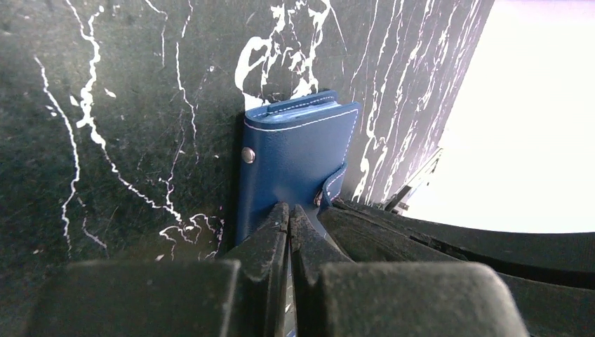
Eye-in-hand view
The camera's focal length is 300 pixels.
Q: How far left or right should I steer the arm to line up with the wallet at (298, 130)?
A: 0.005 meters right.
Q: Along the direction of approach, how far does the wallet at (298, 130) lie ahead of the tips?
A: 0.014 meters.
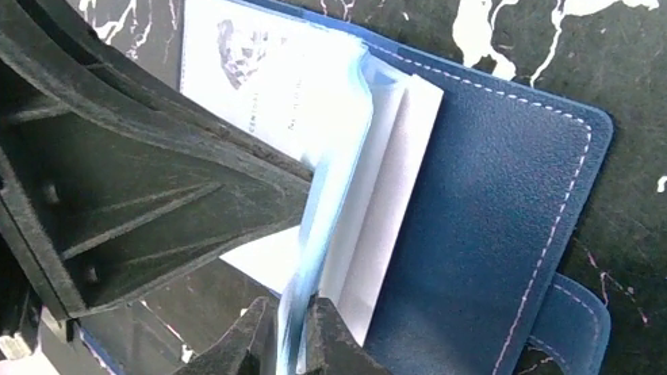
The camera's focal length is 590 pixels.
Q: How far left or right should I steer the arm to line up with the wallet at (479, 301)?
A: 0.053 meters right.
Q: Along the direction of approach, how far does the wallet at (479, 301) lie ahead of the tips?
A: 0.009 meters.
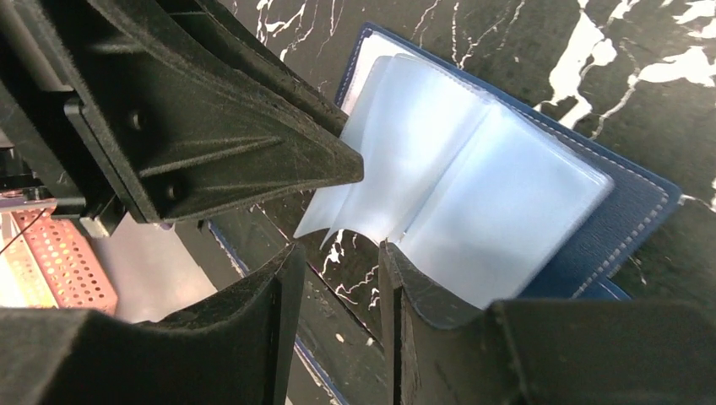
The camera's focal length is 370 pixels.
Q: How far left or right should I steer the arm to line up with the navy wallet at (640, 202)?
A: 0.108 meters right.
